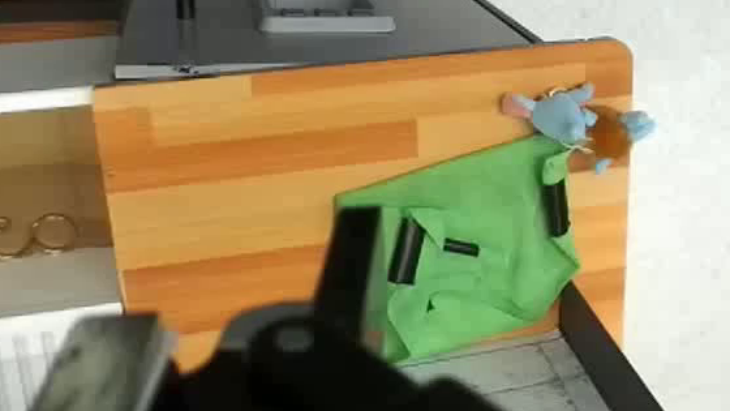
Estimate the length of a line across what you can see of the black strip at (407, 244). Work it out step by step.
Actual span ≈ 5.2 cm
Edge pixels: (400, 284), (412, 220)
Apparent span = √((412 − 400)² + (284 − 220)²) = 65 px
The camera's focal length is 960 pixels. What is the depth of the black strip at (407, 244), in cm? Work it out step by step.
Depth = focal length × actual span ÷ apparent span = 960 × 5.2 ÷ 65 = 76.8 cm
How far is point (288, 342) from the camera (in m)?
0.11
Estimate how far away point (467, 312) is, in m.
0.77
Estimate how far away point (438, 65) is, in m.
0.70
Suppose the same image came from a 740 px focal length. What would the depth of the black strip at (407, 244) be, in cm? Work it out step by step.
Depth = focal length × actual span ÷ apparent span = 740 × 5.2 ÷ 65 = 59.2 cm
